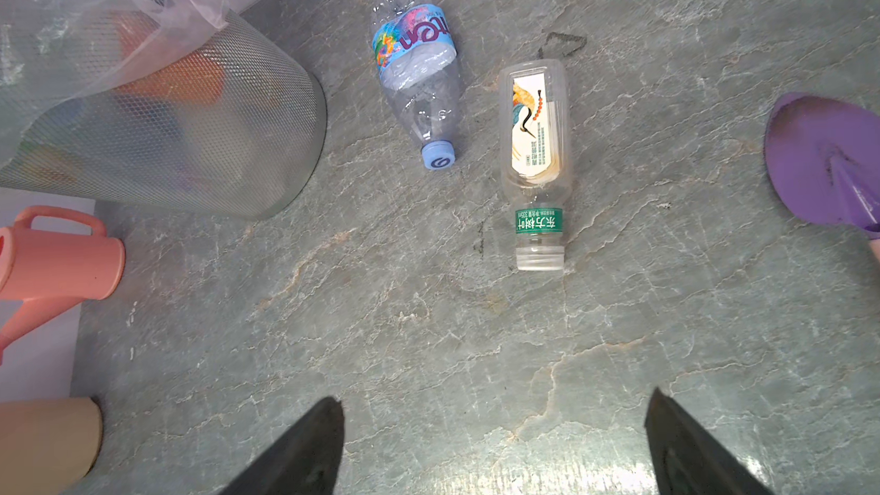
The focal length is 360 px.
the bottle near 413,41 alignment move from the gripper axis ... 0.084 m to the left; 0.075 m up
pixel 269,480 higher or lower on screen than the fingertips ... lower
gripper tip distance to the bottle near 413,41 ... 0.355 m
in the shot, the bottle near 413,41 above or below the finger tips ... above
